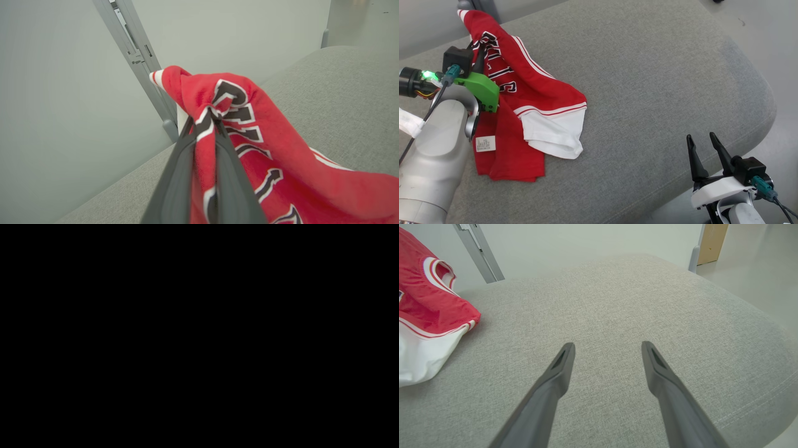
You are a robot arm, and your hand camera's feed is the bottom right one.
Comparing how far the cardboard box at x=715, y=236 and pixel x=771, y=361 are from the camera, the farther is the cardboard box at x=715, y=236.
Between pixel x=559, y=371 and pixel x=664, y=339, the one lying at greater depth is pixel x=664, y=339.
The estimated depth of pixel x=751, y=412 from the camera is sixteen centimetres.
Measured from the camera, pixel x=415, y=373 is nineteen centimetres away.
